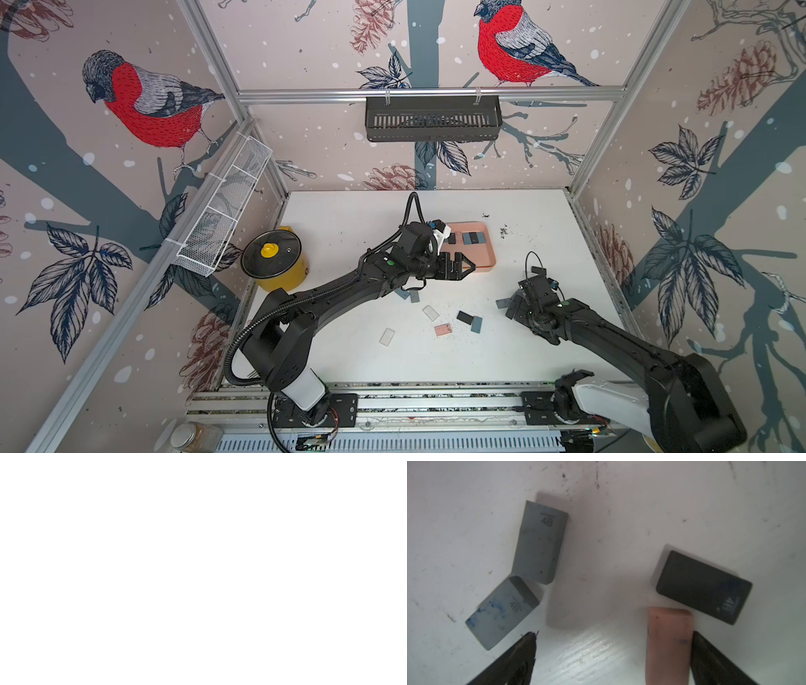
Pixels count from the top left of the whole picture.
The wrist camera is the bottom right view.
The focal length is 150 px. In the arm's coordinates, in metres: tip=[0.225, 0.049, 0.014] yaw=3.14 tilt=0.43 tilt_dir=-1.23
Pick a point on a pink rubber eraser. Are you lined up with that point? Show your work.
Pink rubber eraser: at (669, 646)
Going straight down, the gripper lands at: (614, 633)
Offset right in the image: about 0.033 m
Offset up in the image: about 0.000 m
Image right, in the arm's axes = (cos(yaw), sin(yaw)) = (cos(3.14), sin(3.14)) = (-1.000, 0.002)
Image up, in the arm's axes = (-sin(yaw), cos(yaw)) = (-0.002, -1.000)
Move = offset right * image right + offset up * image up = 0.033 * (-1.000, 0.002) + 0.000 * (-0.002, -1.000) = (-0.033, 0.000) m
Goal = tip + move = (0.225, 0.049) + (-0.033, 0.000) = (0.192, 0.049) m
Length of the move = sqrt((-0.033)^2 + 0.000^2) = 0.033 m
Lined up (within 0.02 m)? 0.033 >= 0.02, so no
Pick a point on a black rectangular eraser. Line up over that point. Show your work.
Black rectangular eraser: at (704, 587)
Going straight down, the gripper lands at: (614, 633)
Offset right in the image: about 0.051 m
Offset up in the image: about 0.034 m
Image right, in the arm's axes = (cos(yaw), sin(yaw)) = (cos(3.14), sin(3.14)) = (-1.000, 0.002)
Image up, in the arm's axes = (-sin(yaw), cos(yaw)) = (-0.002, -1.000)
Move = offset right * image right + offset up * image up = 0.051 * (-1.000, 0.002) + 0.034 * (-0.002, -1.000) = (-0.051, -0.034) m
Goal = tip + move = (0.225, 0.049) + (-0.051, -0.034) = (0.174, 0.015) m
Length of the move = sqrt((-0.051)^2 + (-0.034)^2) = 0.061 m
Lined up already (within 0.02 m)? 0.061 >= 0.02, so no
